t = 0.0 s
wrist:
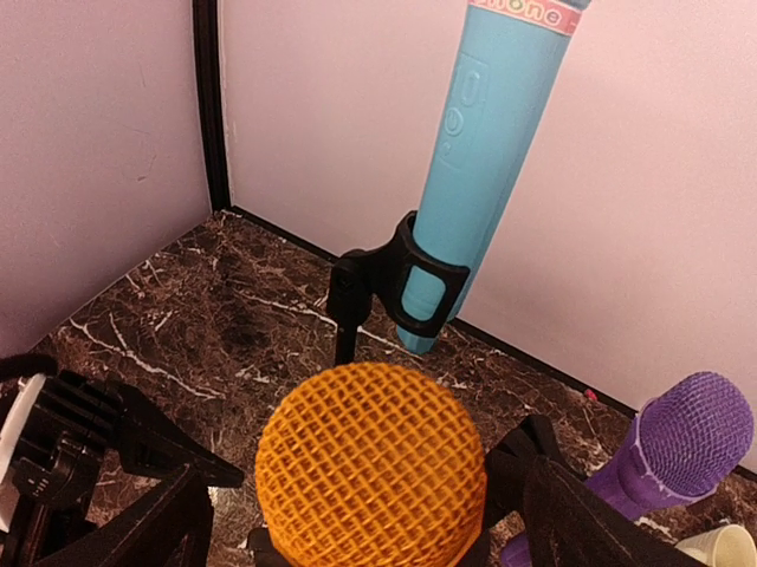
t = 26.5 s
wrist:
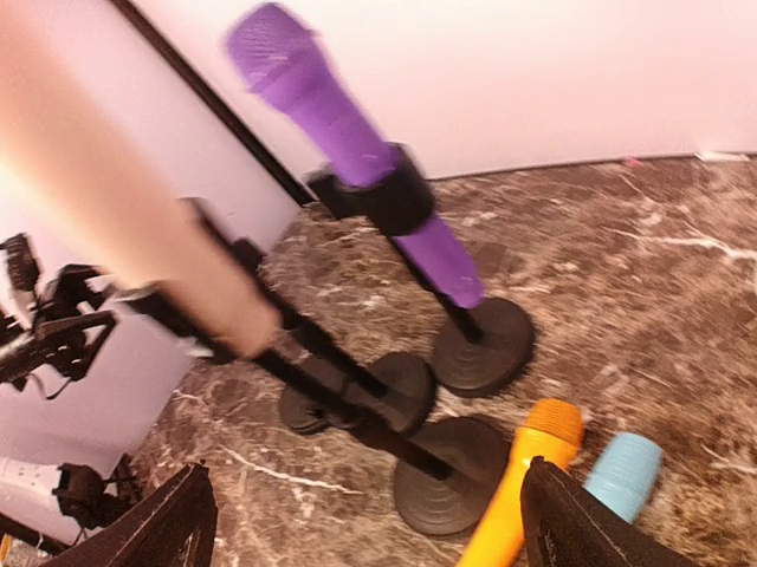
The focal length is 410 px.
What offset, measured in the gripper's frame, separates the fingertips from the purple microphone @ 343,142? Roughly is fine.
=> left 1 cm, up 7 cm, forward 15 cm
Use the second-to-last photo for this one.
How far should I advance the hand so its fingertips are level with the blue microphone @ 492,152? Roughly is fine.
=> 7 cm
